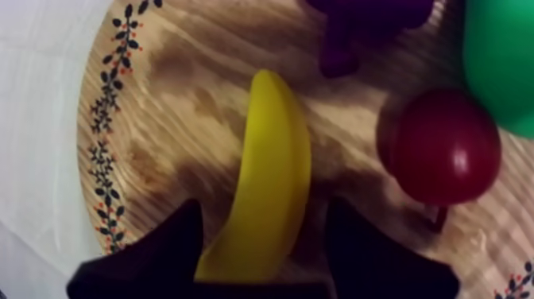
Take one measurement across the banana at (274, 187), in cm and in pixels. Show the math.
Physical size ≈ 2.8 cm
Endpoints: (239, 177), (307, 197)
Size in pixels = √((307 − 239)² + (197 − 177)²) = 71 px
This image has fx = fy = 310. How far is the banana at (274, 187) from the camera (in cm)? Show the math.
Distance from the camera = focal length × physical size / size in pixels = 310 × 2.8 / 71 = 12.2 cm
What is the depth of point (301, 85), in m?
0.146
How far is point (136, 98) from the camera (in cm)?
15.6
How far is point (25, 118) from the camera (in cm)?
18.6
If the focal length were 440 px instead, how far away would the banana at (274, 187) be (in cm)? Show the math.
Distance from the camera = focal length × physical size / size in pixels = 440 × 2.8 / 71 = 17.4 cm
